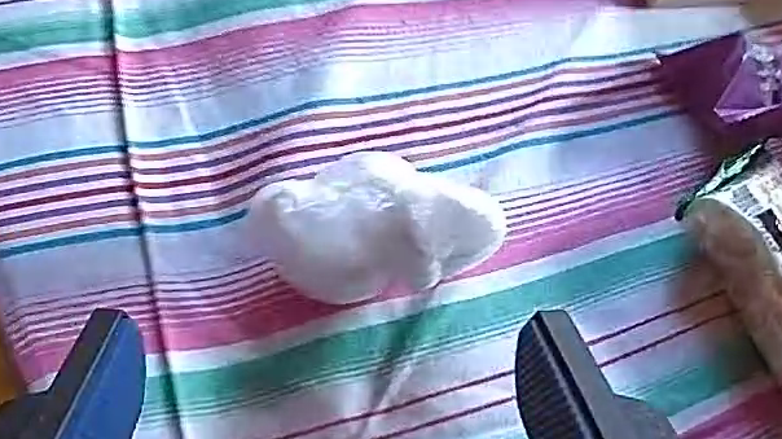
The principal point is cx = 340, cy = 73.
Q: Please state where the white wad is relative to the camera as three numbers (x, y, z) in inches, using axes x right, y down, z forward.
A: [0.5, 1.2, 8.2]
